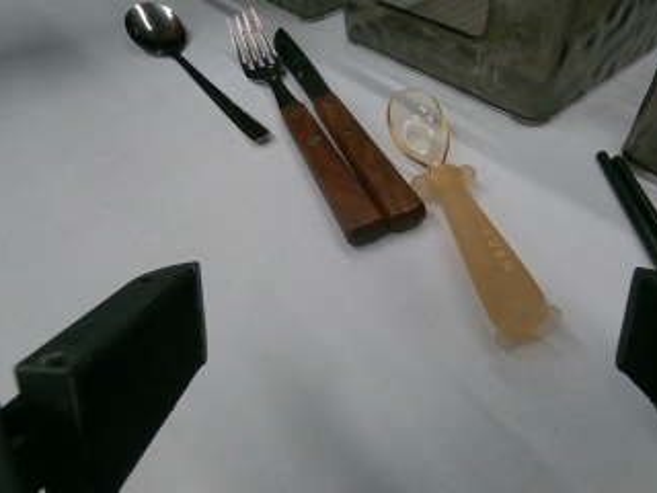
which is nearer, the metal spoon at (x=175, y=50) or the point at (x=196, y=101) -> point at (x=196, y=101)
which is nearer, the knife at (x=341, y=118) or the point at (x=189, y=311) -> point at (x=189, y=311)
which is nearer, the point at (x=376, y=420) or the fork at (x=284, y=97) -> point at (x=376, y=420)
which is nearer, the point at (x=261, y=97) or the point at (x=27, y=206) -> point at (x=27, y=206)
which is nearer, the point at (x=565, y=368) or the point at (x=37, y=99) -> point at (x=565, y=368)
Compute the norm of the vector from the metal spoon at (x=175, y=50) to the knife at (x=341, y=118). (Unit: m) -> 0.161
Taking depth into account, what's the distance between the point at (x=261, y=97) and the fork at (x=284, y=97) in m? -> 0.021
